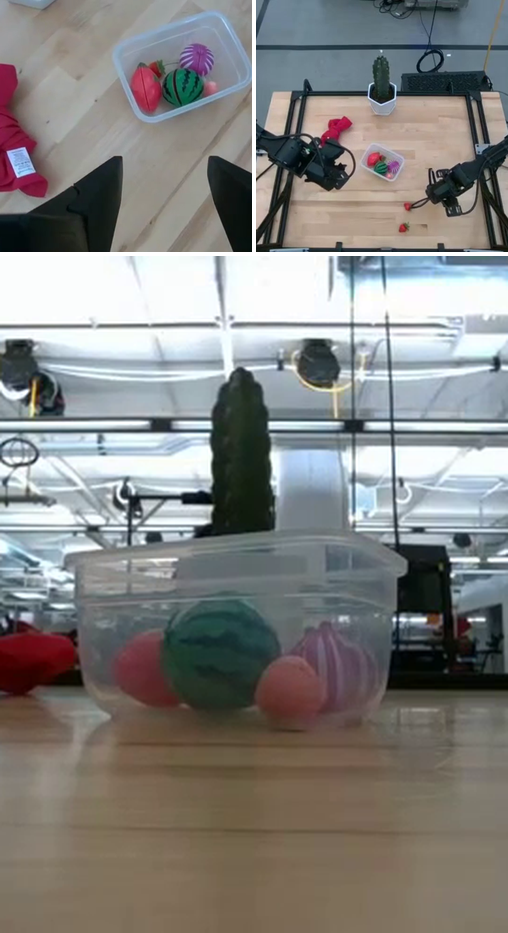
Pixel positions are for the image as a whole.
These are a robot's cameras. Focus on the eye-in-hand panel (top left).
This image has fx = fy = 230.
What depth does the camera see the tub at pixel (182, 63) at?
=> about 367 mm
Measure the tub at pixel (182, 63) for me, longest side.
=> about 174 mm
Does the tub at pixel (182, 63) fit in 60 mm of space side to side? True or false?
=> false
